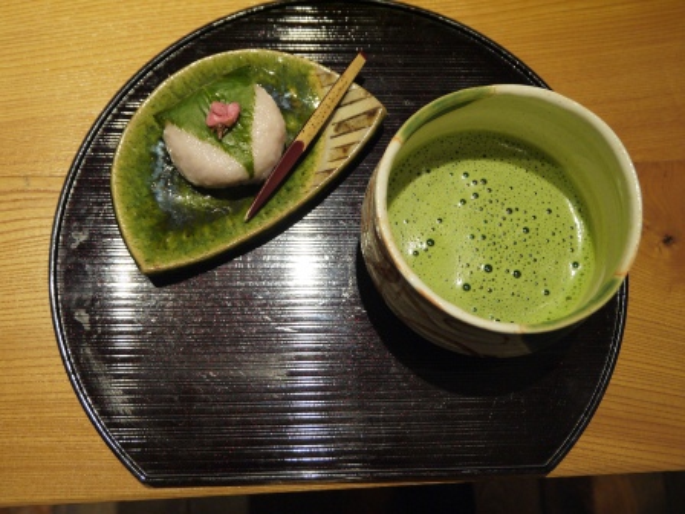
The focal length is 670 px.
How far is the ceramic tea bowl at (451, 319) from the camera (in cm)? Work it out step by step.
Endpoints: (360, 220), (641, 220)
True span ≈ 13.3 cm
Span in the image = 641 − 360 = 281 px
Depth = focal length × true span / span in the image = 670 × 13.3 / 281 = 31.7 cm
